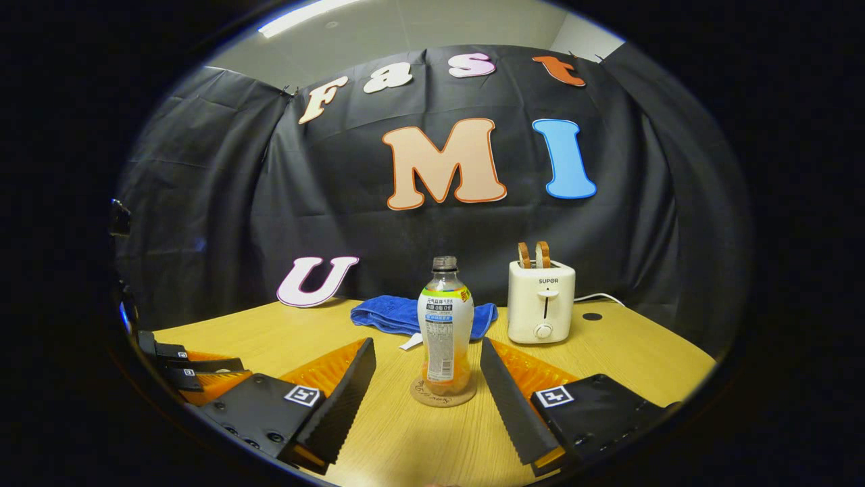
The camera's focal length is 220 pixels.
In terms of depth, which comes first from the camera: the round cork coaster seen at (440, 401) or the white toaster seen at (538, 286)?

The round cork coaster

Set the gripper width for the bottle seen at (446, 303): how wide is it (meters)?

Roughly 0.055 m

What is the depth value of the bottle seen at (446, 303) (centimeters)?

Roughly 20.9 cm

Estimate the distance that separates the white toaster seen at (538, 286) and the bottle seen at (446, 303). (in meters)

Roughly 0.219 m

